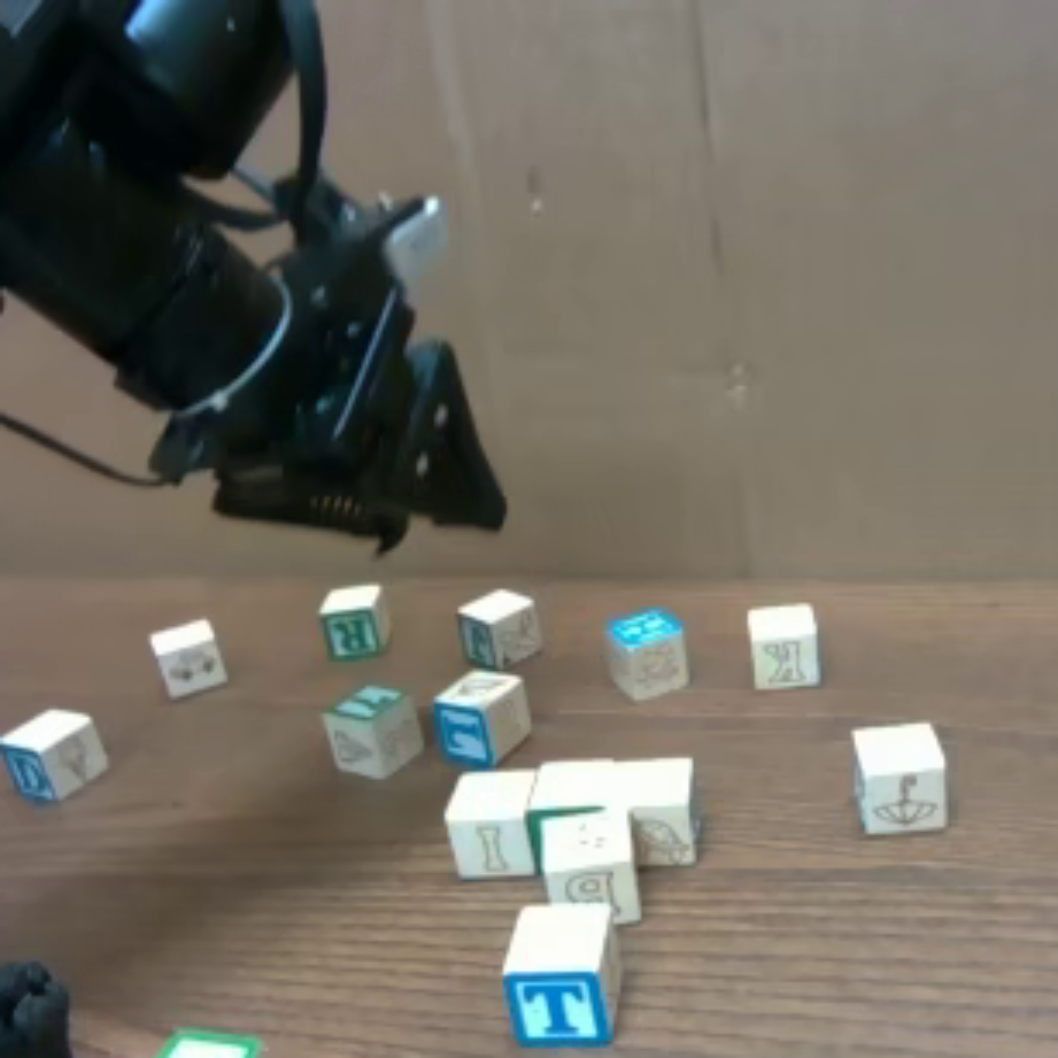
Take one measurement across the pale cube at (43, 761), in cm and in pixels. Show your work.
Real span: about 4.1 cm
Edges: (14, 778), (95, 733)
Apparent span = sqrt((95 - 14)^2 + (778 - 733)^2) = 93 px
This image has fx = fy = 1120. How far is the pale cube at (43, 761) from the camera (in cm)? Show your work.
Depth = focal length * real span / apparent span = 1120 * 4.1 / 93 = 49.4 cm
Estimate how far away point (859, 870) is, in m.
0.400
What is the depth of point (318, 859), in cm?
44.5
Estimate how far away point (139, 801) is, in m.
0.503
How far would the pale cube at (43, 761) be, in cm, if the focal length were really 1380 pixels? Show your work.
Depth = focal length * real span / apparent span = 1380 * 4.1 / 93 = 60.8 cm
